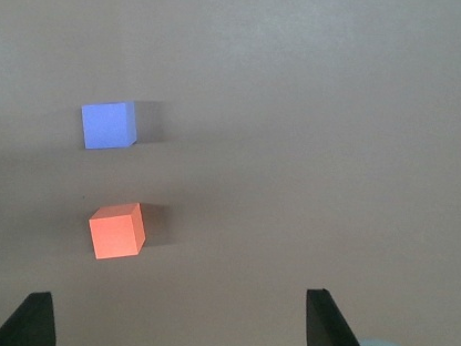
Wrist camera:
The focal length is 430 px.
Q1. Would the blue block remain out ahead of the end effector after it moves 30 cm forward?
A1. Yes

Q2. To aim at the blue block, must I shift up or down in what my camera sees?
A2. Up

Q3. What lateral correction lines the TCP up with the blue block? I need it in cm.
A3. Left 12.1 cm

